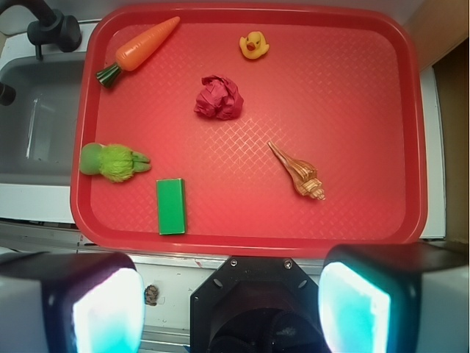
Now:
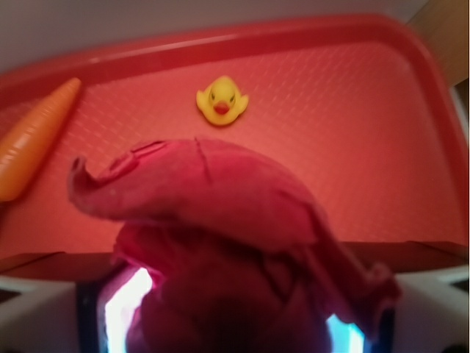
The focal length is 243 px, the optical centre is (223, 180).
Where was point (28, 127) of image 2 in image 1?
[149, 35]
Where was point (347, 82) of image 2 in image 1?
[340, 53]
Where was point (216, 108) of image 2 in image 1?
[247, 46]
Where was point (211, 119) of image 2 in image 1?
[244, 54]
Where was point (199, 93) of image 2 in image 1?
[242, 38]
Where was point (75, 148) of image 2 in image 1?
[167, 54]
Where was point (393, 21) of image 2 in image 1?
[389, 19]
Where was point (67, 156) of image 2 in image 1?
[162, 57]
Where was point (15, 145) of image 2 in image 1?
[140, 41]
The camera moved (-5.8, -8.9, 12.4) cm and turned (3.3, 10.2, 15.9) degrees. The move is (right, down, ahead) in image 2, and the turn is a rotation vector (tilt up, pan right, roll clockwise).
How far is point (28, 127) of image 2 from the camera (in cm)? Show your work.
In image 1: (149, 35)
Lens distortion: too large to triangulate
Estimated depth: about 14.7 cm
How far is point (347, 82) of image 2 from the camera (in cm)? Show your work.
In image 1: (340, 53)
Lens distortion: too large to triangulate
Estimated depth: about 19.8 cm
